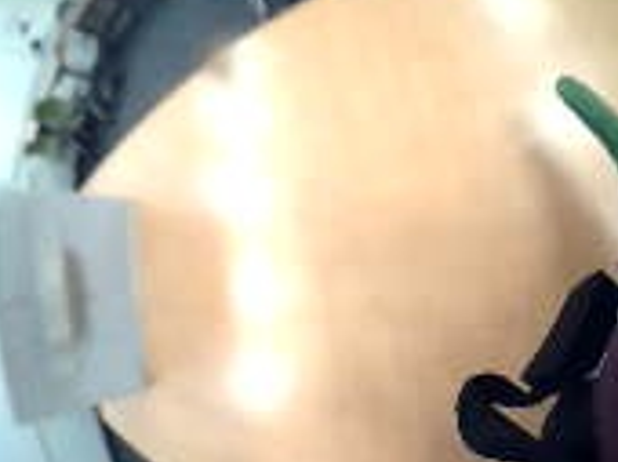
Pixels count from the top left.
Who is nearer to the camera, point column 281, row 100 or point column 179, row 190? point column 281, row 100
Which is nearer to the camera, would you say: point column 143, row 252 or point column 230, row 154? point column 230, row 154
Estimate how far from the lens point column 114, row 252 is. Use centimetres. A rough figure will do. Leave out the unit. 24
Depth estimate for point column 343, row 74, please. Use centimetres. A rough figure will do. Leave out the unit. 16
Taking depth into account, what's the distance between point column 343, row 74 and point column 114, row 252? Use centimetres. A rough figure will do. Leave out the unit. 25
How far does the camera sit from point column 314, row 150? Use centimetres. A rough figure will do. Leave out the unit. 17
